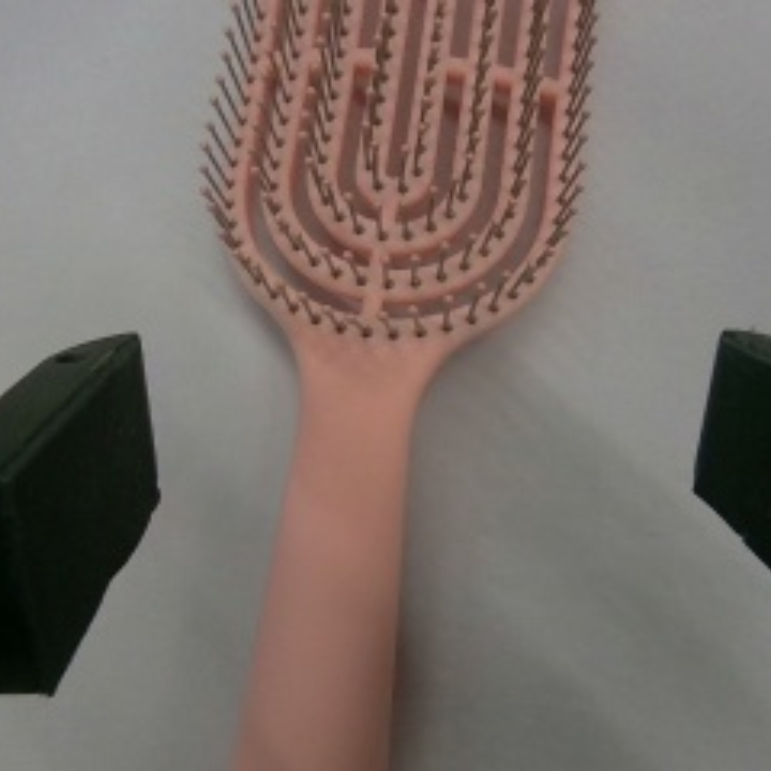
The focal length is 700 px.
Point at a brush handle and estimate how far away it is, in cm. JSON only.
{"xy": [319, 695], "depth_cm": 11.5}
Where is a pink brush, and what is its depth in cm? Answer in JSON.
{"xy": [396, 142], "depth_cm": 14.1}
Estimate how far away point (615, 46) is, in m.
0.152
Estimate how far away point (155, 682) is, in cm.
14.2
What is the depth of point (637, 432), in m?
0.142
